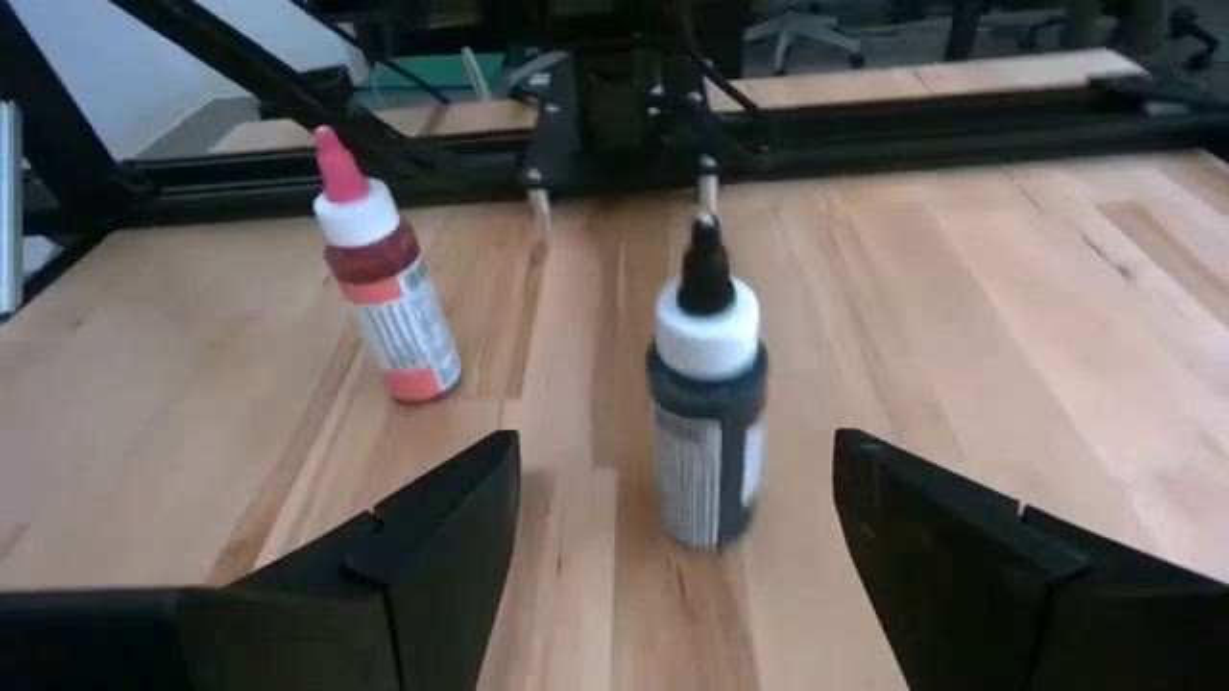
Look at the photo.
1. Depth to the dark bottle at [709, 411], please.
0.166 meters, roughly.
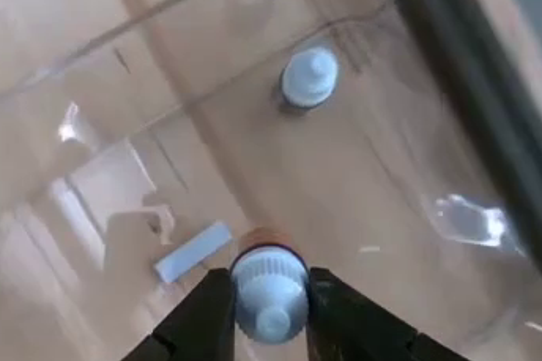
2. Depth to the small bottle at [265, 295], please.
0.096 meters, roughly.
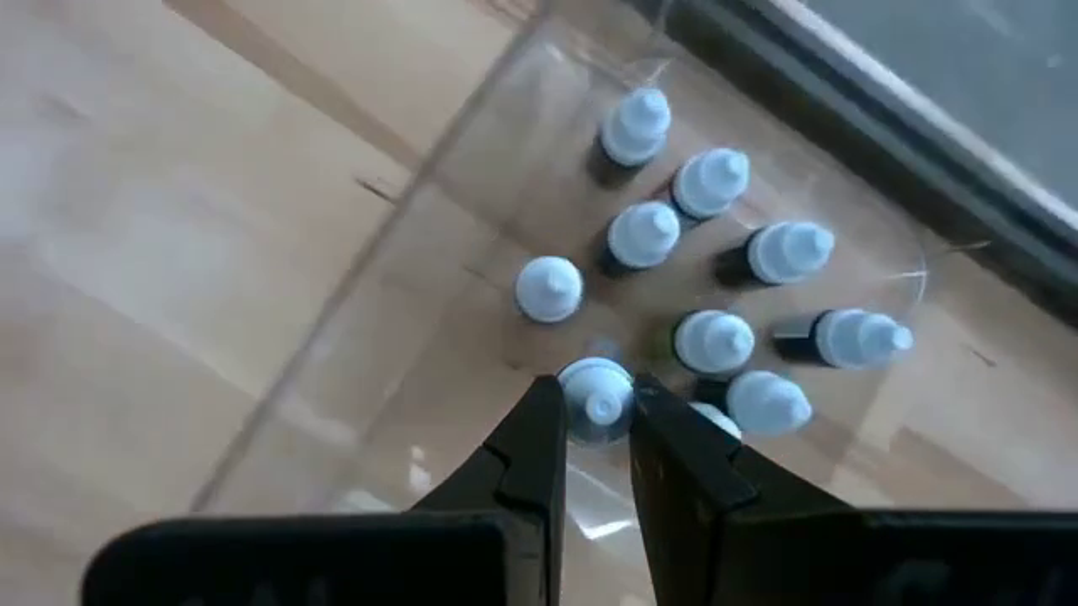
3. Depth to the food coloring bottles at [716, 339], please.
0.154 meters, roughly.
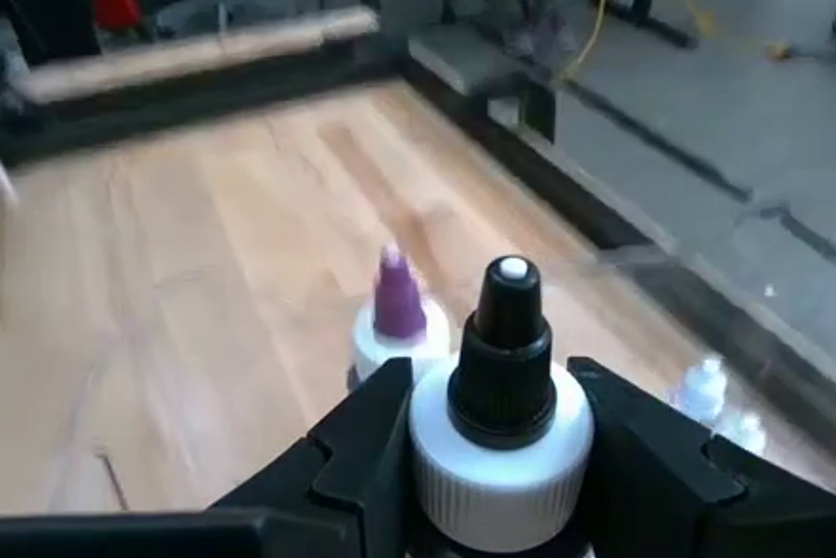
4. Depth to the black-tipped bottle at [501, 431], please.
0.082 meters, roughly.
